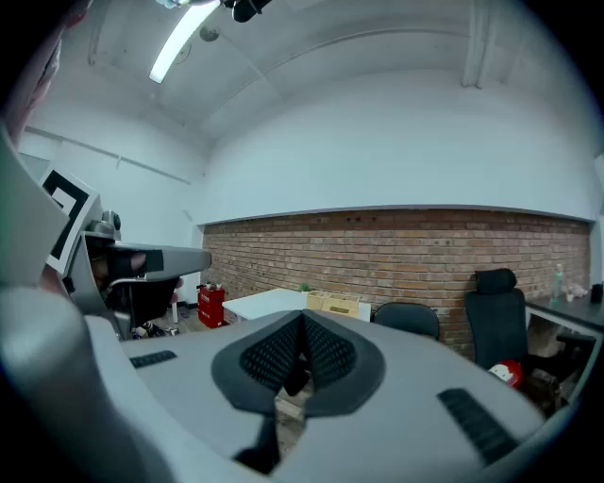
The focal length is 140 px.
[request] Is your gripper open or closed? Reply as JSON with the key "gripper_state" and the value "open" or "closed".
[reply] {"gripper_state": "closed"}
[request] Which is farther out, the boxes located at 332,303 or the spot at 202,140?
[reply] spot at 202,140
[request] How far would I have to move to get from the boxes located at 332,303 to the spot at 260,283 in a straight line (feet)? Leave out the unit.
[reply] 2.9
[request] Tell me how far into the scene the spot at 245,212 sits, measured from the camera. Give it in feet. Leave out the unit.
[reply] 4.6
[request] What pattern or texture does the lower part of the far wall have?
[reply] It has a pattern of reddish-brown bricks laid in horizontal rows.
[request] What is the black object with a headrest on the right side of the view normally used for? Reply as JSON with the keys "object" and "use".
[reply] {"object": "office chair", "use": "sitting on"}
